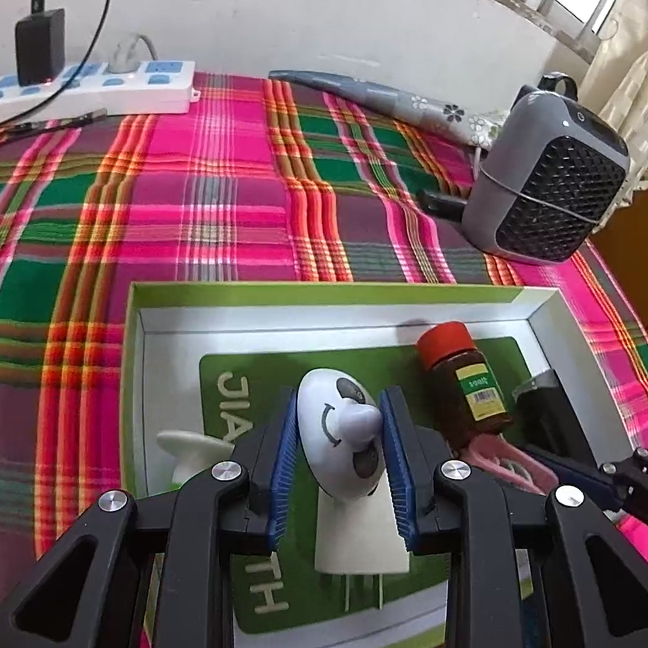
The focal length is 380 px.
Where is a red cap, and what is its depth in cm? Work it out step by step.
Pixel: (447, 338)
Edges: (418, 353), (468, 332)
Apparent size = √((468 − 418)² + (353 − 332)²) = 54 px
True size ≈ 2.6 cm
Distance = focal length × true size ÷ apparent size = 380 × 2.6 ÷ 54 = 18.3 cm
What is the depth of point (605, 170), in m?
0.203
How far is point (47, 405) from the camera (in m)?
0.118
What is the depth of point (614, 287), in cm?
33.1
